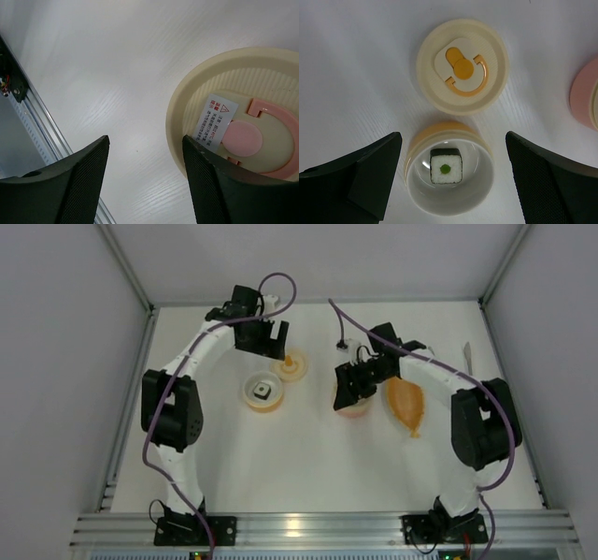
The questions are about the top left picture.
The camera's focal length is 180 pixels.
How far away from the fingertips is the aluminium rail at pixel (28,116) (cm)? It measures 41.9 centimetres.
